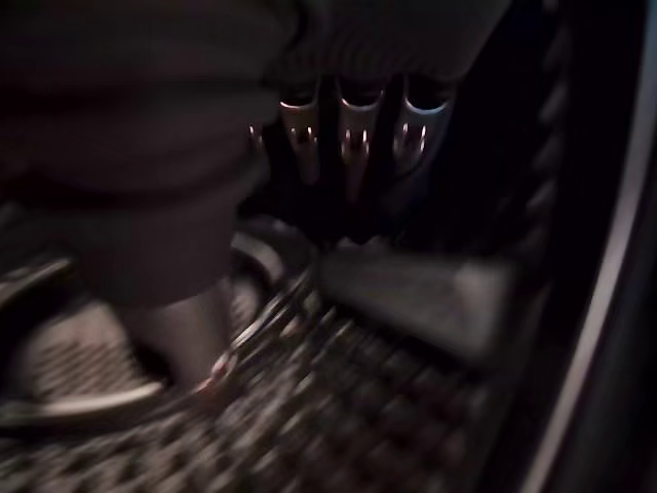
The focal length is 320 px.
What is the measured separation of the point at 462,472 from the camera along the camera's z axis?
0.10 metres

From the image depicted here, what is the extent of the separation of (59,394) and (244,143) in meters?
0.12

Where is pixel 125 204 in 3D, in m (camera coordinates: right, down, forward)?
(-0.033, -0.010, 0.057)

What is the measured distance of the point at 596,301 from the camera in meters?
0.10

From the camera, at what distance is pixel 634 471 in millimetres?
102

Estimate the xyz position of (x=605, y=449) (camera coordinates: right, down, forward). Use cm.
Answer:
(9.3, 5.9, 10.2)

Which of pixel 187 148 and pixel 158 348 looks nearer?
pixel 187 148

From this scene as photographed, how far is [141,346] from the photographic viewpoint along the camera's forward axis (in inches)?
3.44

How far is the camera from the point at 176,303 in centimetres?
7.8

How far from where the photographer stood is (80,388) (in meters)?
0.12

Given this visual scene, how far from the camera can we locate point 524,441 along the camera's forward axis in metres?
0.10

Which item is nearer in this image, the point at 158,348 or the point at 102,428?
the point at 158,348

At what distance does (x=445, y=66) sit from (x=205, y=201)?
5.7cm

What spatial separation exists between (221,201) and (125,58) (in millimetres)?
28

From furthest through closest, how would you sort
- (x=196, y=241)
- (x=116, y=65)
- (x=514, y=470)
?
(x=514, y=470) > (x=196, y=241) > (x=116, y=65)

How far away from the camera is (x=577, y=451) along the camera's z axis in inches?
3.88
